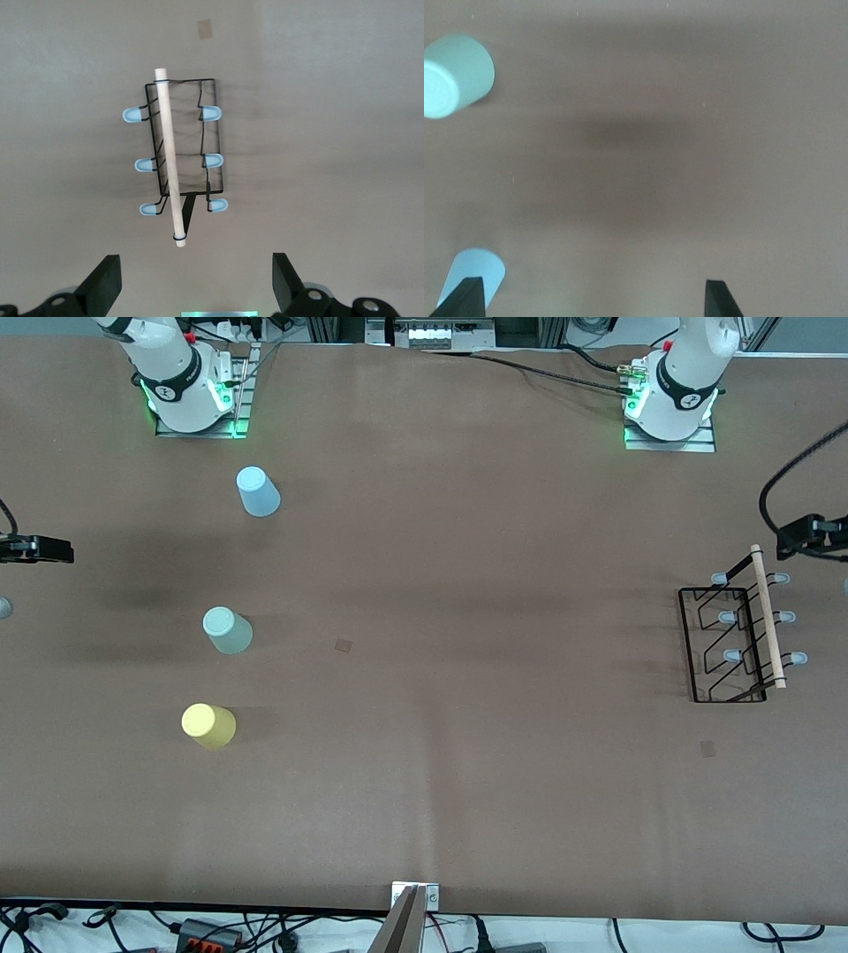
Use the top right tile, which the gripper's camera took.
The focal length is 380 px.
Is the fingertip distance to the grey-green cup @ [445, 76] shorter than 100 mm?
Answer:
No.
